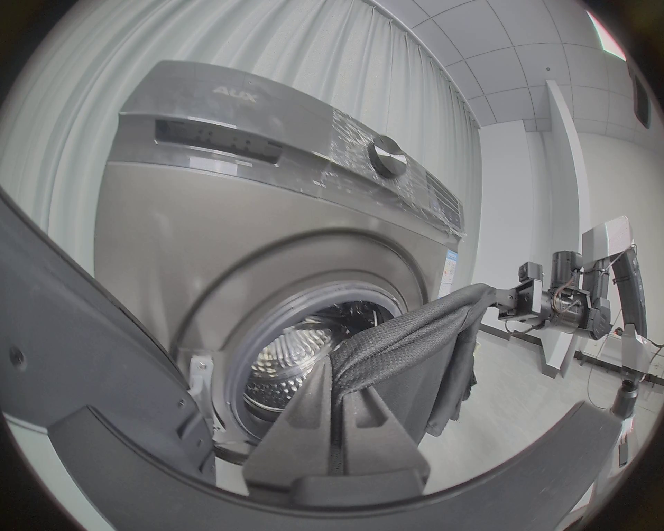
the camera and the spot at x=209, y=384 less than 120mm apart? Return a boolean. false
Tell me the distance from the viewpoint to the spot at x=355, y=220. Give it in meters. 0.214m
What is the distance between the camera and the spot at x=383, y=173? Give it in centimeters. 21.0cm
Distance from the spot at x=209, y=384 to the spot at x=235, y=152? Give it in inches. 9.9in
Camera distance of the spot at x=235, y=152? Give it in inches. 5.4in
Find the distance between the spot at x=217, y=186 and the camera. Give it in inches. 5.3in
